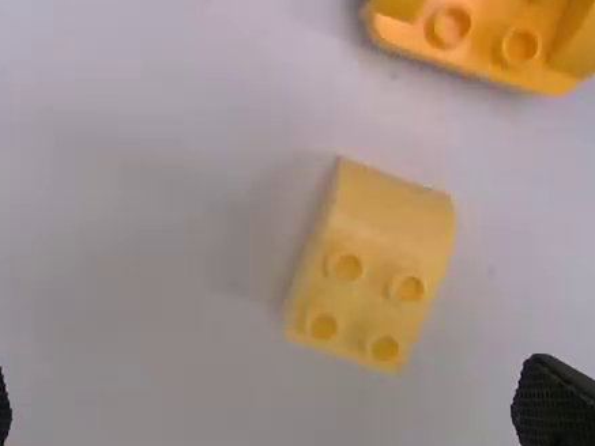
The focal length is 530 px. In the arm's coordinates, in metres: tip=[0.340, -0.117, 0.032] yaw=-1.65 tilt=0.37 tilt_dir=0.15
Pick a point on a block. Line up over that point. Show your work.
Block: pixel (368, 268)
Spot straight below the gripper: (281, 288)
Error right in the picture ≈ 0.023 m
Error up in the picture ≈ 0.011 m
Picture right, in the arm's axes = (cos(yaw), sin(yaw)) = (cos(-1.65), sin(-1.65)) = (-0.079, -0.997)
Picture up, in the arm's axes = (-sin(yaw), cos(yaw)) = (0.997, -0.079)
Move = error right × picture right + error up × picture up = 0.023 × (-0.079, -0.997) + 0.011 × (0.997, -0.079) = (0.009, -0.024) m
Target = tip + move = (0.340, -0.117) + (0.009, -0.024) = (0.349, -0.141) m
Length of the move = √(0.009² + (-0.024)²) = 0.026 m
Lined up before the move (within 0.02 m)? 0.026 ≥ 0.02, so no
